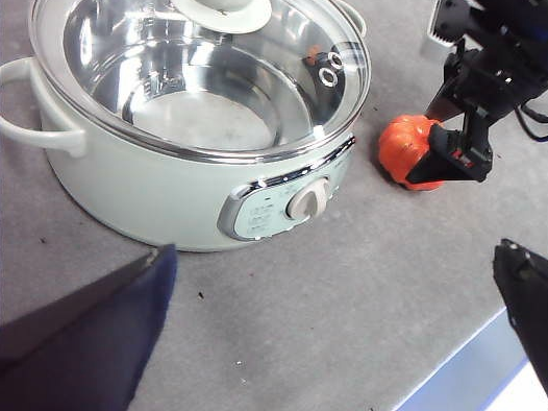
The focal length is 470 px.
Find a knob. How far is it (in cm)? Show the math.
Location: (307, 202)
Edge pixels: (289, 216), (328, 188)
Span in pixels = √((328 - 289)² + (216 - 188)²) = 48 px
Physical span ≈ 3.6 cm
Depth = focal length · physical span / span in pixels = 470 · 3.6 / 48 = 35.2 cm
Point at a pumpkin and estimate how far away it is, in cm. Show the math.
Location: (403, 140)
Edge pixels: (409, 116), (410, 189)
Span in pixels = √((410 - 409)² + (189 - 116)²) = 73 px
Physical span ≈ 7.7 cm
Depth = focal length · physical span / span in pixels = 470 · 7.7 / 73 = 49.6 cm
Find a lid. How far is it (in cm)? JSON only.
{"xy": [188, 45], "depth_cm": 45.0}
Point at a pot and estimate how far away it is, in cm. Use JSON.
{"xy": [199, 77], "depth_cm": 47.9}
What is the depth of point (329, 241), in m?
0.44
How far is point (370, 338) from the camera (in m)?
0.39
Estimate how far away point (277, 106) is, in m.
0.48
